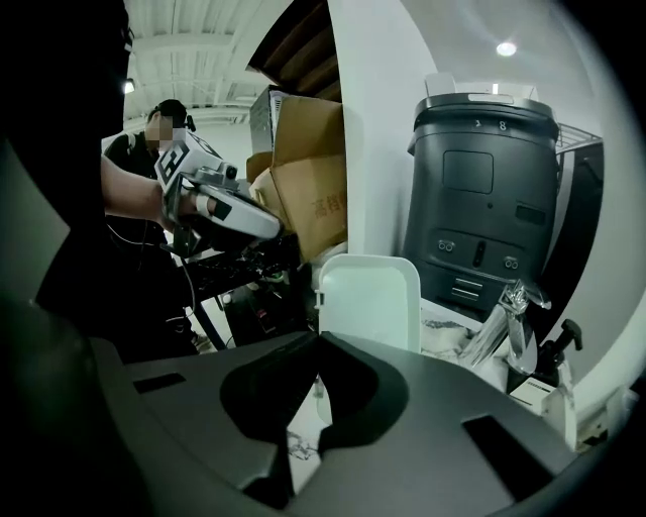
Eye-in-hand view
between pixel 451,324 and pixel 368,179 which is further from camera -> pixel 368,179
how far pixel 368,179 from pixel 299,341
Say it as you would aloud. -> sixty-three centimetres
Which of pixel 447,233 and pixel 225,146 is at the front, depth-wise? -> pixel 447,233
